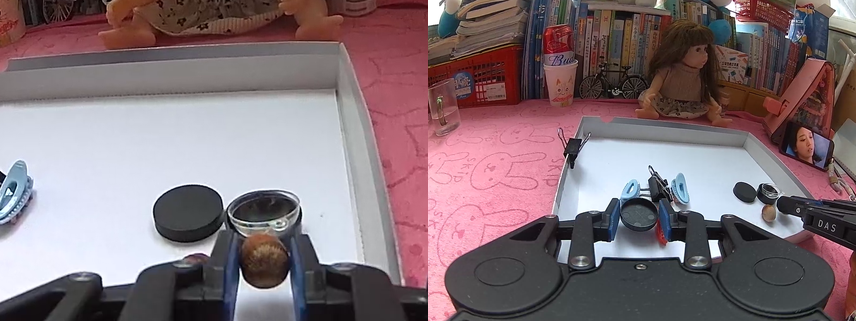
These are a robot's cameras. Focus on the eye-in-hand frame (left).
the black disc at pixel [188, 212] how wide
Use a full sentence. To grasp the black disc at pixel [188, 212], the gripper must open about 3.3 cm.
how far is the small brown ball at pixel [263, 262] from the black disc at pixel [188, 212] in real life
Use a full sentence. Measured in 3D, the distance from the black disc at pixel [188, 212] to the small brown ball at pixel [263, 262] is 9.7 cm.
